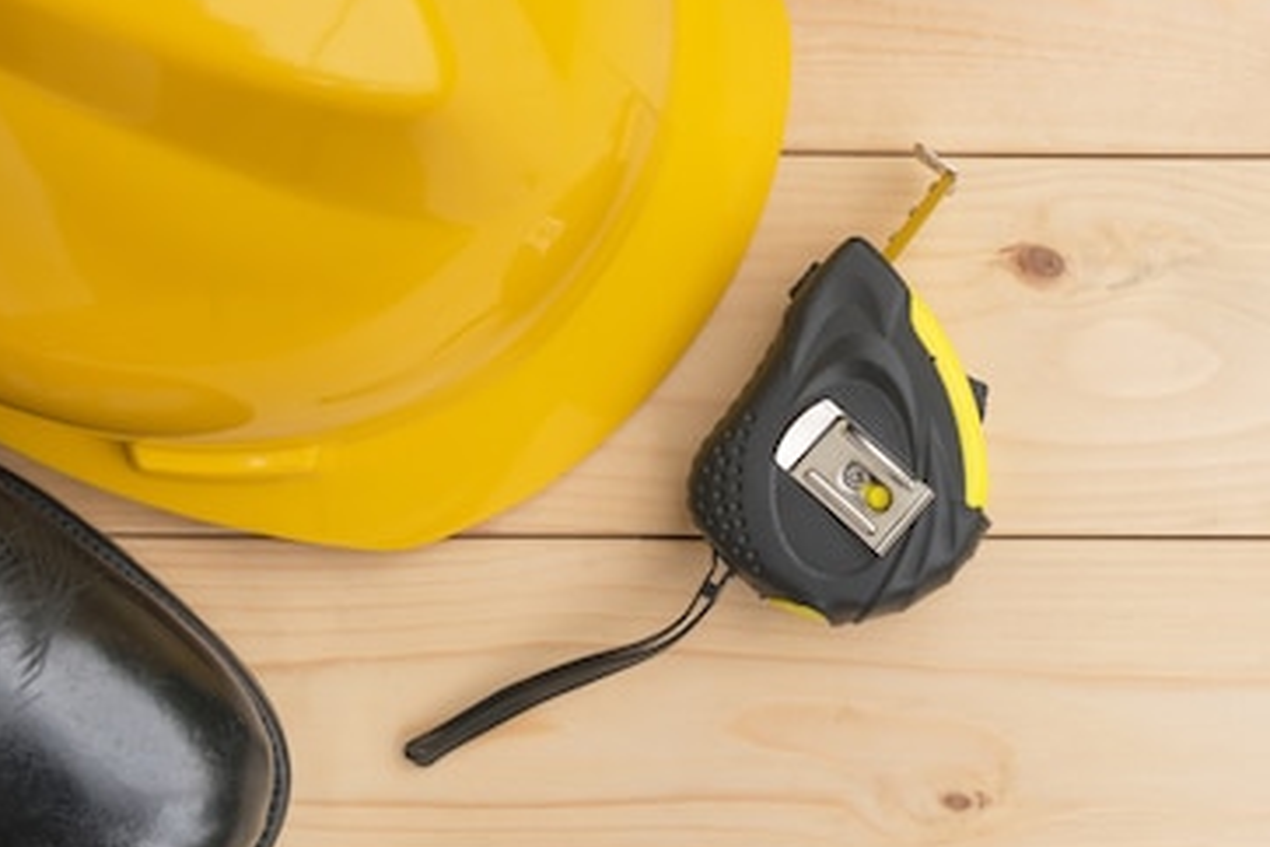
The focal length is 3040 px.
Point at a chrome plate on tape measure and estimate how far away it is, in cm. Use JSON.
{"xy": [851, 474], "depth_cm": 64.4}
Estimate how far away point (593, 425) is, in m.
0.662
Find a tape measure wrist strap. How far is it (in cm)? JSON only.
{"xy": [565, 677], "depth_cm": 66.3}
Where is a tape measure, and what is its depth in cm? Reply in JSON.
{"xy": [820, 467], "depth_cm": 64.4}
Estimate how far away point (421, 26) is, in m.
0.549
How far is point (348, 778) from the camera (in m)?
0.673
